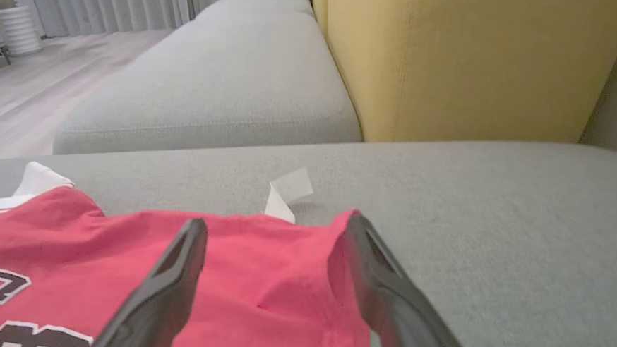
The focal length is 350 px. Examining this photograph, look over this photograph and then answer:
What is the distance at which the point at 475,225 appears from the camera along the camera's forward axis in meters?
0.28

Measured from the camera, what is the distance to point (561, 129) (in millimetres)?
540

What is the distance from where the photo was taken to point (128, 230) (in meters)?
0.25

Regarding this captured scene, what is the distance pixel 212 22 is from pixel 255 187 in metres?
1.16

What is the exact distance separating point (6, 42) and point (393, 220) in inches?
141.73

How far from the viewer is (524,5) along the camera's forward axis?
1.459 feet

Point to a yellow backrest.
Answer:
(469,24)

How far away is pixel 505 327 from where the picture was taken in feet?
0.67

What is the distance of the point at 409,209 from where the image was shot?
0.973ft

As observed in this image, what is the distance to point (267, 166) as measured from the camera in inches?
14.44

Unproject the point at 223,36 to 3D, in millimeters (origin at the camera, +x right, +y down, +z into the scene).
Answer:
(-249, -399, 1023)

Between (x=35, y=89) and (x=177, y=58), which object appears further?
(x=35, y=89)

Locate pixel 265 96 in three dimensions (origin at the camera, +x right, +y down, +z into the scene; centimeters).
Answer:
(-7.8, -13.6, 62.2)

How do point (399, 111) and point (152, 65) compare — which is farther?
point (152, 65)

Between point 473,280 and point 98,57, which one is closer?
point 473,280

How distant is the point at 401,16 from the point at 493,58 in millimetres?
128

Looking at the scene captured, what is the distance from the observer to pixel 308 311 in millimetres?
191

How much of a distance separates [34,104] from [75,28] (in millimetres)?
2273
